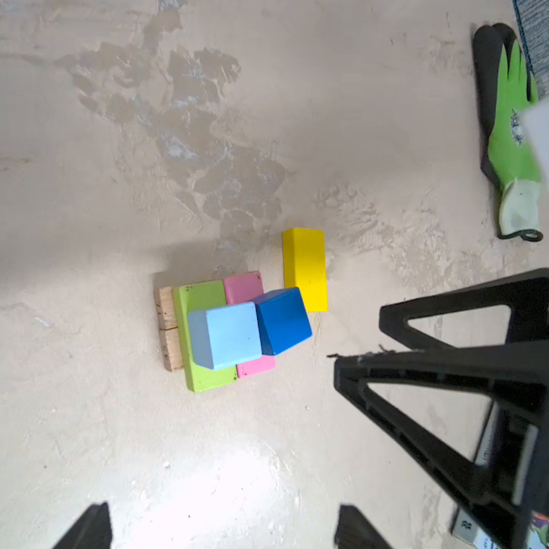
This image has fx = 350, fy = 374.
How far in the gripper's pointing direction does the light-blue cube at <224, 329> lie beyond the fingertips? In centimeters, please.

9.8 centimeters

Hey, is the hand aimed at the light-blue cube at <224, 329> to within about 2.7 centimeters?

yes

